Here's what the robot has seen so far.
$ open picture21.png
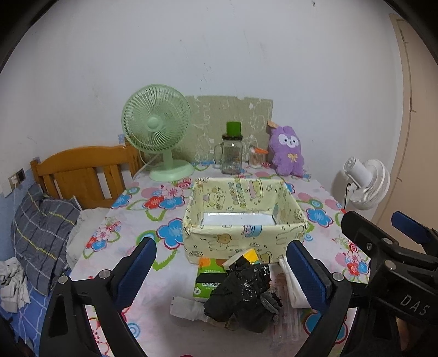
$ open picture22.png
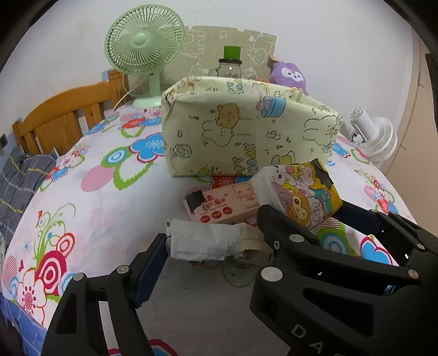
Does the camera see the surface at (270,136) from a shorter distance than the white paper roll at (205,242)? No
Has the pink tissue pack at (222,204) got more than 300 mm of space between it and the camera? No
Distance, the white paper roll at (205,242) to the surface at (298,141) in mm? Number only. 139
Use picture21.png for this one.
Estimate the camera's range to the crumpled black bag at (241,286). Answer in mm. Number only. 184
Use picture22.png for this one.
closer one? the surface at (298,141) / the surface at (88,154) surface at (298,141)
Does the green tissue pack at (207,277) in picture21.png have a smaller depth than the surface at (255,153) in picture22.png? No
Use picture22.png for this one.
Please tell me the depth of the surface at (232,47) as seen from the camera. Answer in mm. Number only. 362
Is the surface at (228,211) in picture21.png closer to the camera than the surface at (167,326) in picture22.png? No
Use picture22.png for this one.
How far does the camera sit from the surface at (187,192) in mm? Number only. 178
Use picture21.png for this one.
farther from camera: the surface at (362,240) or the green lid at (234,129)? green lid at (234,129)
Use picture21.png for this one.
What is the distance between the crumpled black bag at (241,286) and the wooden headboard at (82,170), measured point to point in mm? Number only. 924
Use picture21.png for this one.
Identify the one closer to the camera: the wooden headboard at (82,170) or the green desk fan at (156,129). green desk fan
